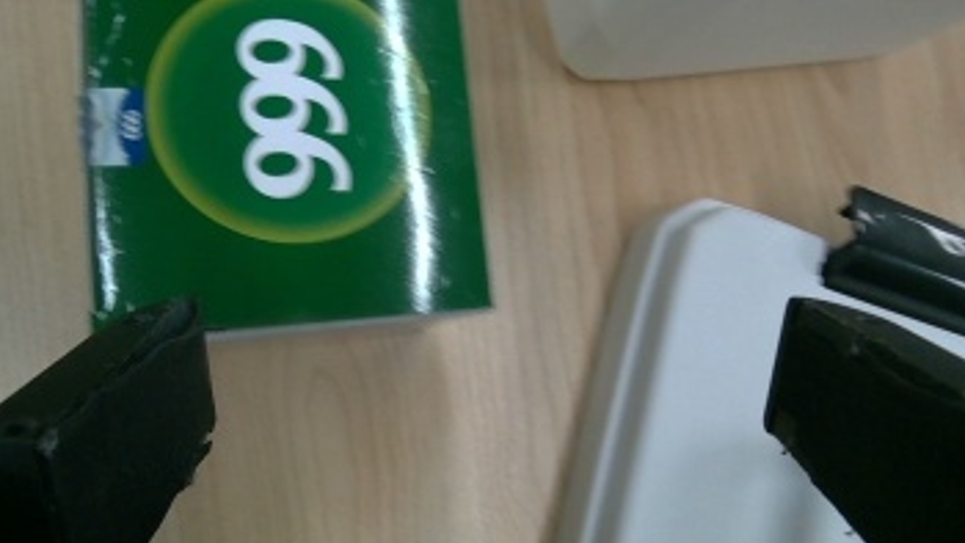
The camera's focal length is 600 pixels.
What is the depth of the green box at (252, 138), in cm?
11.4
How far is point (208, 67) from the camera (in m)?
0.115
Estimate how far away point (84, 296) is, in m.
0.173
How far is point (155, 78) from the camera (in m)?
0.113
